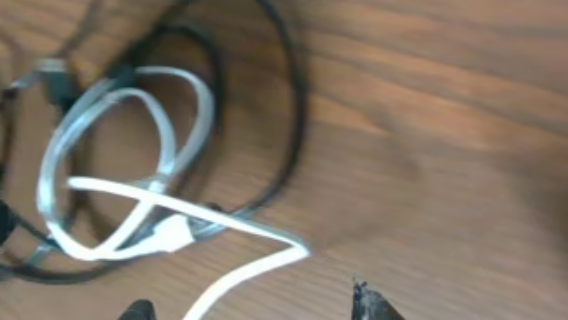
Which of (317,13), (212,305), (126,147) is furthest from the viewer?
(126,147)

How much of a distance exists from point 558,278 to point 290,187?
4.19 inches

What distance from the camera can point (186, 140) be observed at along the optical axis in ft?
0.930

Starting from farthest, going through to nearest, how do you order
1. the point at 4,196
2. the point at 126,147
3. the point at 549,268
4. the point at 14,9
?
the point at 14,9 → the point at 4,196 → the point at 126,147 → the point at 549,268

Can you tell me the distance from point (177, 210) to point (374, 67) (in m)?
0.111

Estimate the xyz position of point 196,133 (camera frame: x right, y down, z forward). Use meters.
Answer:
(-0.044, -0.013, 0.282)

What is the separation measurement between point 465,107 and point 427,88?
1.8 centimetres

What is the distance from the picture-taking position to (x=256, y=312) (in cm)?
23.7

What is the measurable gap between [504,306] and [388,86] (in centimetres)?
9.7

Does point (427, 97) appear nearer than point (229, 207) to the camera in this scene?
Yes

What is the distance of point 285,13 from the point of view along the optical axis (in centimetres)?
28.1

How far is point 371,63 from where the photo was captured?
0.825ft

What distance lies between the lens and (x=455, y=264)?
0.690 feet

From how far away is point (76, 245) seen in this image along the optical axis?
0.945ft

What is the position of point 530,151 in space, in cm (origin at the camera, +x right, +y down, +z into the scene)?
(8.8, -0.3, 21.2)

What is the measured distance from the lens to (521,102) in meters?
0.219

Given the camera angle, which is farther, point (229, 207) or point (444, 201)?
point (229, 207)

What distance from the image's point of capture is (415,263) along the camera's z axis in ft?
0.710

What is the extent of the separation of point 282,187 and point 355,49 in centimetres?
7.0

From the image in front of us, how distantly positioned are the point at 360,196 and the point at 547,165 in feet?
0.225

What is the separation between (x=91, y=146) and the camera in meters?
0.312

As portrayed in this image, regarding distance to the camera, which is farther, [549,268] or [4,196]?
[4,196]

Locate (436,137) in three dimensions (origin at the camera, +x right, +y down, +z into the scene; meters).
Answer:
(0.059, -0.009, 0.229)
